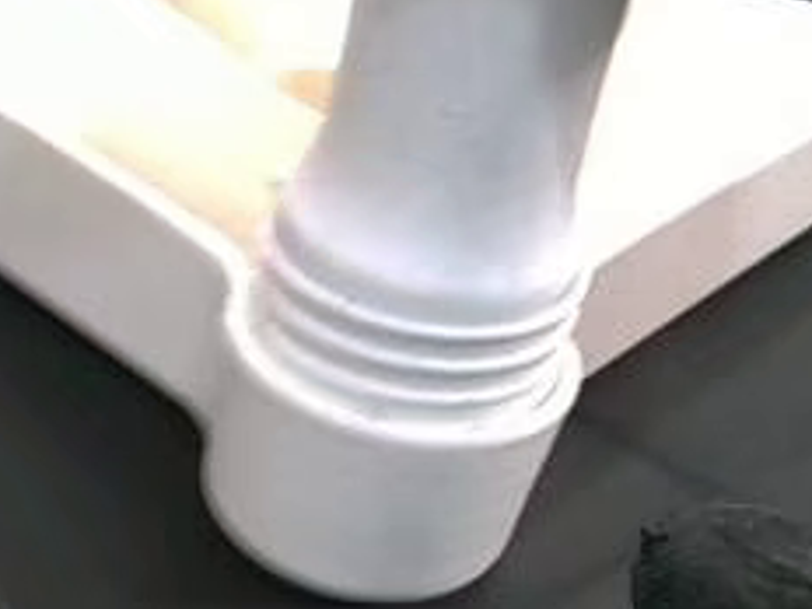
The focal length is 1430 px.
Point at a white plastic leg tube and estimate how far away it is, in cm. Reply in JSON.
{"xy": [397, 397], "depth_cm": 20.0}
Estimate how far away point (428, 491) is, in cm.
20.8
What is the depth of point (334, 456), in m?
0.206
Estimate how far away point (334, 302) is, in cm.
19.7
